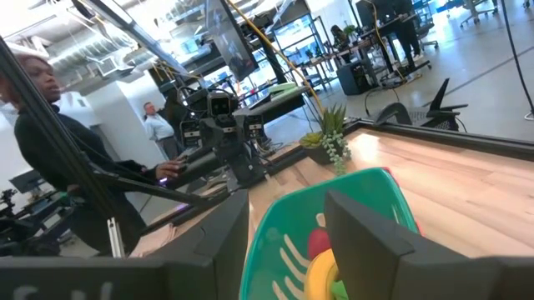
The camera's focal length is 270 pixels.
how much to move the arm left or right and up or down so it lines up with the banana
1. left: 5.4 centimetres / down: 18.2 centimetres 2. right: 5.4 centimetres / down: 18.2 centimetres 3. right: 5.4 centimetres / up: 18.2 centimetres 4. left: 5.4 centimetres / up: 18.2 centimetres
-> 2
Say how far the tool tip is from the basket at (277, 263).
1. 5.0 centimetres 2. 8.3 centimetres 3. 14.0 centimetres 4. 23.6 centimetres
-> 4
How far in front of the end effector tip, along its axis, is the banana?
1. 3.6 centimetres 2. 7.1 centimetres 3. 1.8 centimetres 4. 14.2 centimetres
-> 4
